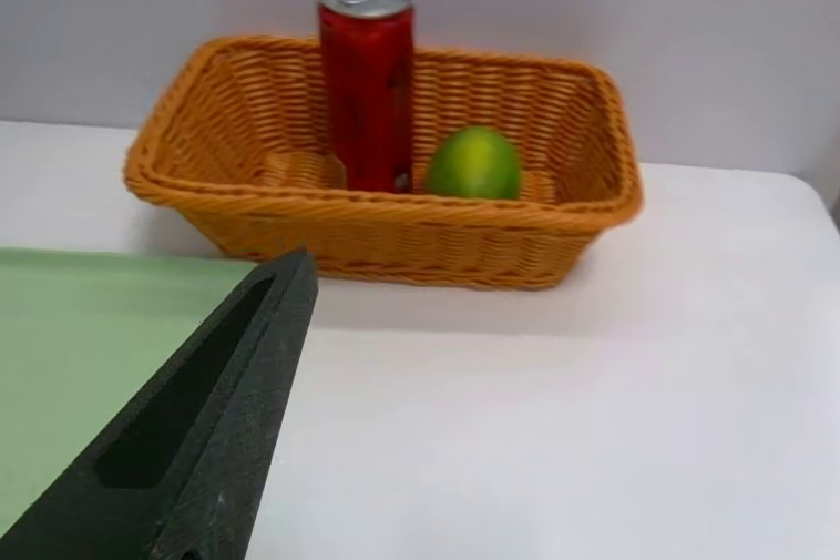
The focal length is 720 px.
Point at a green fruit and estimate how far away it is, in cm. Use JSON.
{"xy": [472, 172], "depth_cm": 45.3}
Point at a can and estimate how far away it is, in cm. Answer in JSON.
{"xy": [365, 0], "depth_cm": 41.3}
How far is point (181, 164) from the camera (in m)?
0.432
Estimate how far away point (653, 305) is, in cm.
48.7
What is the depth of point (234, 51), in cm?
50.4
